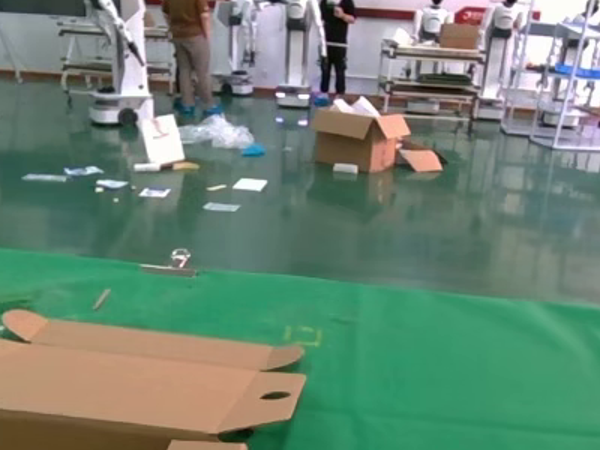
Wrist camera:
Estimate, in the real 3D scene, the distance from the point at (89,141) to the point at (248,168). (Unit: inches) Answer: roughly 48.0in
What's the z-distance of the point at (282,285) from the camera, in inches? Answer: roughly 28.6in
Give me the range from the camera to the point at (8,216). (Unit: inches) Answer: roughly 112.8in
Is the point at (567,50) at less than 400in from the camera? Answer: yes
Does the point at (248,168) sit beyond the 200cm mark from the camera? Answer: yes
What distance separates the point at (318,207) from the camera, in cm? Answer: roughly 320.4cm
